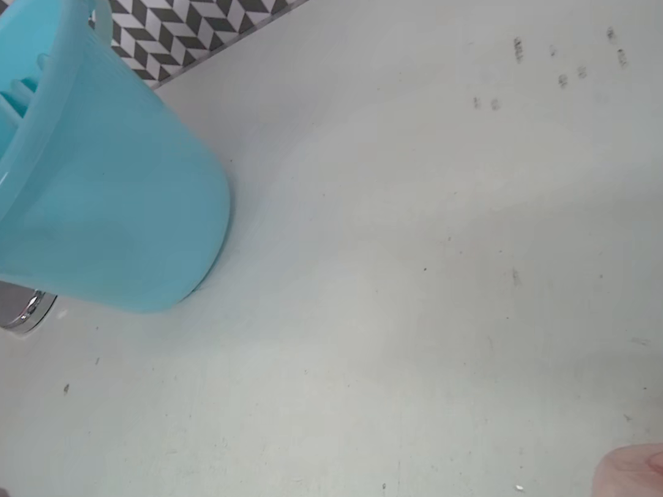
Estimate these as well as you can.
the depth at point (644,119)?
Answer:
Close to 257 mm.
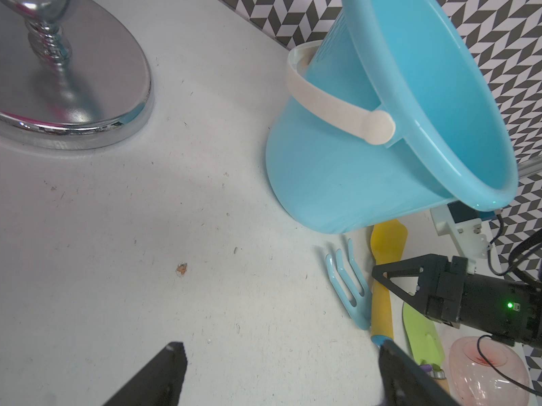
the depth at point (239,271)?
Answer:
Close to 230 mm.
